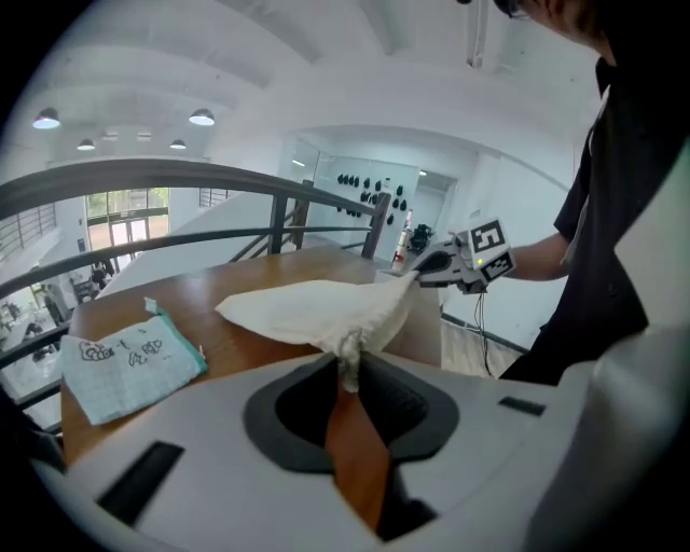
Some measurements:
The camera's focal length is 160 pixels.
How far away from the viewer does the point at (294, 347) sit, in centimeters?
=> 24.1
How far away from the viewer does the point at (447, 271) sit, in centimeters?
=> 26.8
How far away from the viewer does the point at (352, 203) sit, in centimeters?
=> 122.9
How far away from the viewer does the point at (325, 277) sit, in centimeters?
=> 50.9
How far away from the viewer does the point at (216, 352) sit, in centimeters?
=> 18.6
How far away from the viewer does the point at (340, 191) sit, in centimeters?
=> 413.4
